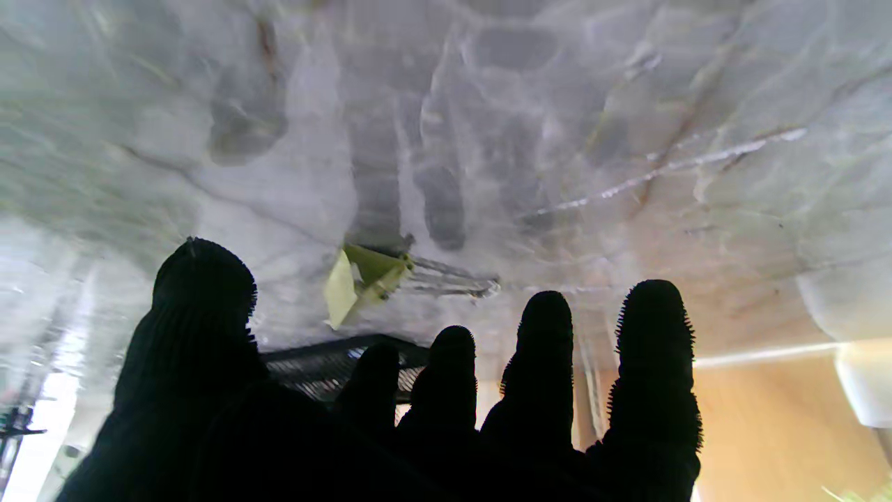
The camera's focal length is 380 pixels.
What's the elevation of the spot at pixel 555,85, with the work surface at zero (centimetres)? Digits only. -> 0.0
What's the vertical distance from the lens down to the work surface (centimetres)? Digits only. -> 6.9
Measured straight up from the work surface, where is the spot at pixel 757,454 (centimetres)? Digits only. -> 9.7
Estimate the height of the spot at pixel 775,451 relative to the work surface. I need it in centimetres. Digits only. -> 9.5
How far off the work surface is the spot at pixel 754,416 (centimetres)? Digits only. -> 6.2
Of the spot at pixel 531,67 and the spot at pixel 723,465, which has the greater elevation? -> spot at pixel 723,465
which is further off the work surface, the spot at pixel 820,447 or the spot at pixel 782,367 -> spot at pixel 820,447
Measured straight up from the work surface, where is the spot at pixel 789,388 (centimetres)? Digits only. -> 3.8
